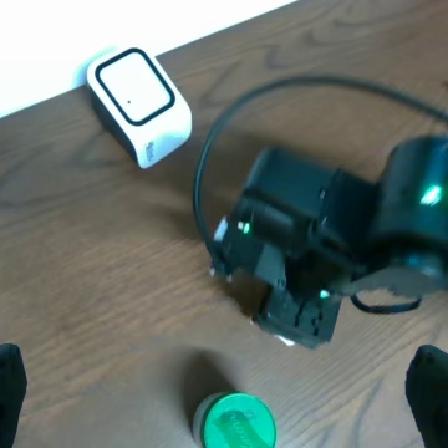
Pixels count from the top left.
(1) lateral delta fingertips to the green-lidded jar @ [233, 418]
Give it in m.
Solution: Probably 0.02 m right.
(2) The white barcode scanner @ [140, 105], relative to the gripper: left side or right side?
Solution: From what I can see, left.
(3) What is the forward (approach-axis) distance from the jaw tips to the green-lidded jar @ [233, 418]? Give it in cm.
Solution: It's 17 cm.
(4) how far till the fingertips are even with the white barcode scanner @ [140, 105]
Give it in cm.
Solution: Estimated 42 cm.
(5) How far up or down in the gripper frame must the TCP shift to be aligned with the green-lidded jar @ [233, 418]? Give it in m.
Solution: Move 0.24 m down.
